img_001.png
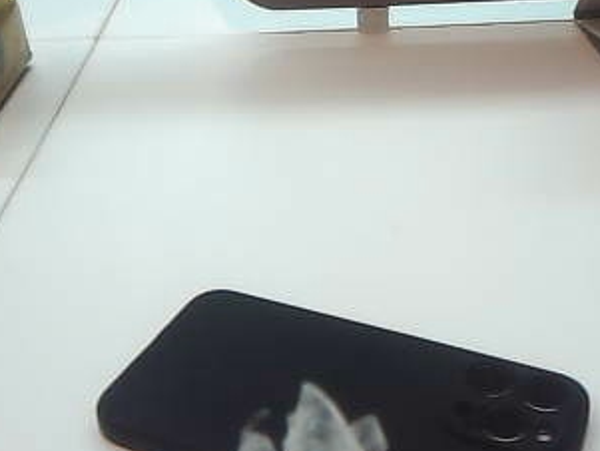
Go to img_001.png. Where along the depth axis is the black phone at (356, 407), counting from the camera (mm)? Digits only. 321
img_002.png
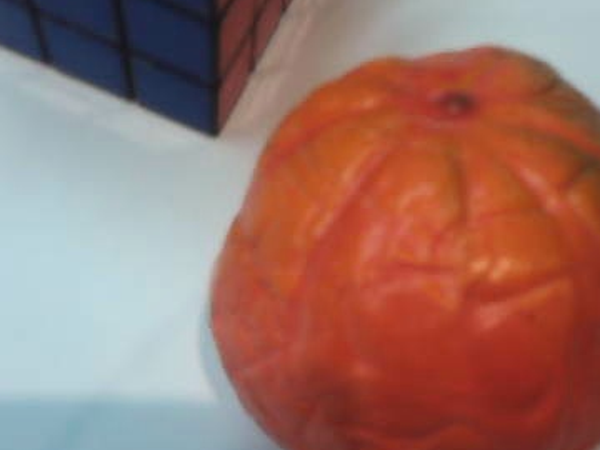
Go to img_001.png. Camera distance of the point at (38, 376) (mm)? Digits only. 363
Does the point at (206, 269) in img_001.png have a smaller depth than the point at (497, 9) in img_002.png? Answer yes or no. No.
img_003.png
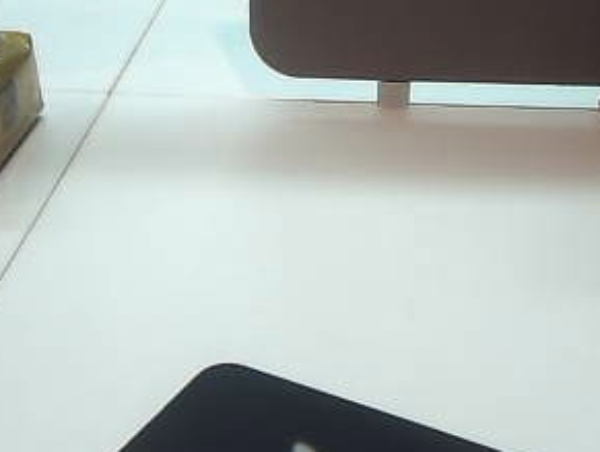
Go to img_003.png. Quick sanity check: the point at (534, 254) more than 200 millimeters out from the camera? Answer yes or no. Yes.
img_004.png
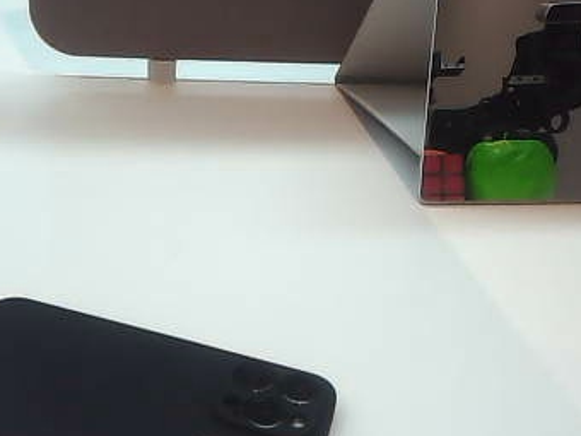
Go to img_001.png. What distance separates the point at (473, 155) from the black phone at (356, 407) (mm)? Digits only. 207
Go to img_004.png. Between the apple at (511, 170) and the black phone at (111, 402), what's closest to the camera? black phone
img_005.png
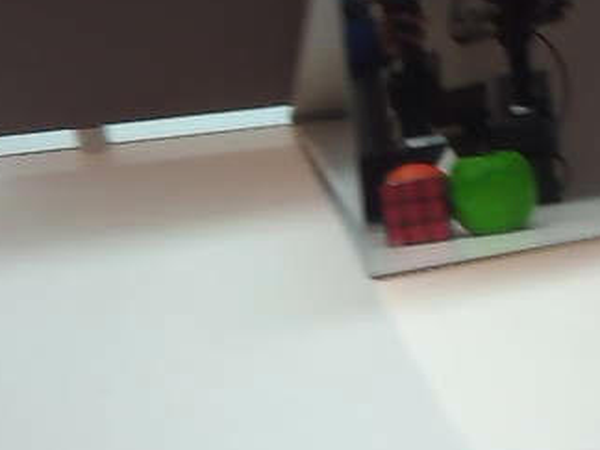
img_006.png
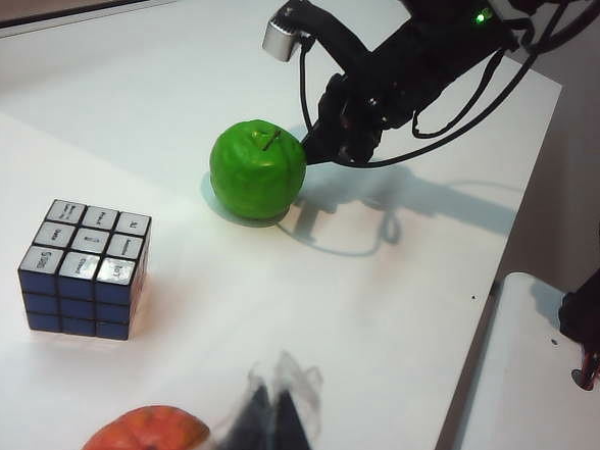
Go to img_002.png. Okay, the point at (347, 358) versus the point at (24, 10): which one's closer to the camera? point at (347, 358)
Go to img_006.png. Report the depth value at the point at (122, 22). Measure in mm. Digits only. 582
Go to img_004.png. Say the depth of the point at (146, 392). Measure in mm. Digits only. 308
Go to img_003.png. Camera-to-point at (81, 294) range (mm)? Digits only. 445
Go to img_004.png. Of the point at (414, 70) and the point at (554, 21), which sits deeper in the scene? point at (414, 70)
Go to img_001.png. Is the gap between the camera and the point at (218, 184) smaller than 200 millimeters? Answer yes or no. No.
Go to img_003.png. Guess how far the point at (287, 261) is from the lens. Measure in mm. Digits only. 470
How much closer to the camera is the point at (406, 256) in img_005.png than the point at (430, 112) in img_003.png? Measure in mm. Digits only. 128
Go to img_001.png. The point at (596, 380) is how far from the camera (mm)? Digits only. 336
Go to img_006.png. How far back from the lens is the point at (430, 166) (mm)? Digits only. 556
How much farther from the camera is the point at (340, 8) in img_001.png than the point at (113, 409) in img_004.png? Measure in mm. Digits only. 389
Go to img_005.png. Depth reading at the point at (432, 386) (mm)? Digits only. 440
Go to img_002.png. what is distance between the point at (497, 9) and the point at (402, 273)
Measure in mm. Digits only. 135
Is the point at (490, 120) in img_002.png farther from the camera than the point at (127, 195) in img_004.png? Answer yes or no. No.
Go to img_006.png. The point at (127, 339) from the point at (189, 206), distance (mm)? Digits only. 132
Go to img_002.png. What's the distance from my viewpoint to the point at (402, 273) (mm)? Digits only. 86
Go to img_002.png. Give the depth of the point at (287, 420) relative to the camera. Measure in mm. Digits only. 103
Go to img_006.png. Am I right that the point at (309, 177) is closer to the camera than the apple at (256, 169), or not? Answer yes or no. No.
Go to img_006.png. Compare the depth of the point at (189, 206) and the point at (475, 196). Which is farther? point at (475, 196)
